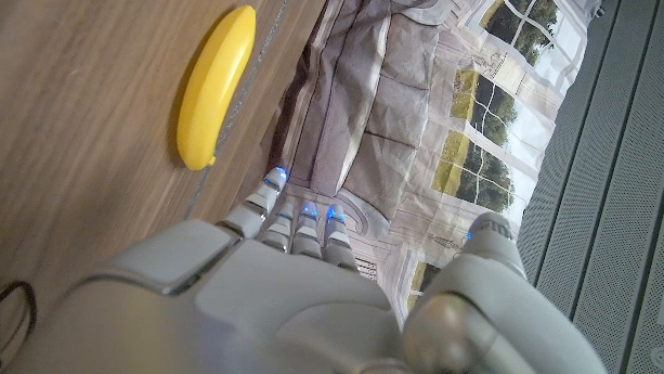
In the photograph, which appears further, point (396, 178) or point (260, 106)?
point (396, 178)

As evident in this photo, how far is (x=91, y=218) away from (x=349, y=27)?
0.701 metres

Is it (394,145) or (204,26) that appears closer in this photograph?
(204,26)

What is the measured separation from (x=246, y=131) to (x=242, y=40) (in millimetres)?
247

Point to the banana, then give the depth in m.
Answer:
(212, 87), 0.206 m

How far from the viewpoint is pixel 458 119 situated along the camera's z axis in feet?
2.104

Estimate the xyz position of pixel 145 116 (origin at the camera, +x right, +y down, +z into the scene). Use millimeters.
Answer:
(-136, -47, 181)

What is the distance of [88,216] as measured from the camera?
0.544 feet

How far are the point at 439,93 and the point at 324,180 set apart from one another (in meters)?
0.392

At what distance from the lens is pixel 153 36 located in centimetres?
16.0

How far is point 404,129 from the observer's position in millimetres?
628

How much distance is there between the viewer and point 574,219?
128.8cm

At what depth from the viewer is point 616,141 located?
128.8 centimetres

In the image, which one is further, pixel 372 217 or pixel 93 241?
pixel 372 217

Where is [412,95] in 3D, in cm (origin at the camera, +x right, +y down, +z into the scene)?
(21.9, -22.8, 66.8)

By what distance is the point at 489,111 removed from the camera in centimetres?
69.3

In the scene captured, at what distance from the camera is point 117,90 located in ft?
0.490

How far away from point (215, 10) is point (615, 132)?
77.69 inches
